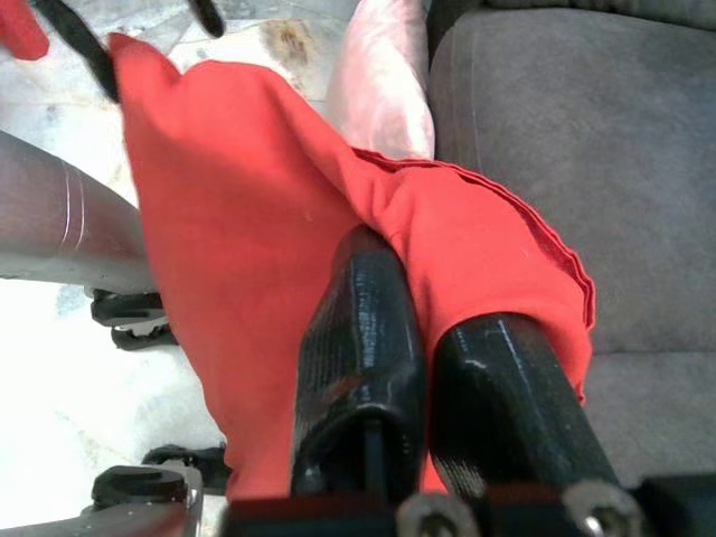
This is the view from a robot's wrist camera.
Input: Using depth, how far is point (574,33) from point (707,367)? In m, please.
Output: 0.421 meters.
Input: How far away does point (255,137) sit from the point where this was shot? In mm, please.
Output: 123 millimeters.
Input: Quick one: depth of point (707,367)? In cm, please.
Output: 40.1 centimeters.
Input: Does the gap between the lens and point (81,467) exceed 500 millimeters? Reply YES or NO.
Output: YES.
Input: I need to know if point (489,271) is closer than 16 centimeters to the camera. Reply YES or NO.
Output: YES.
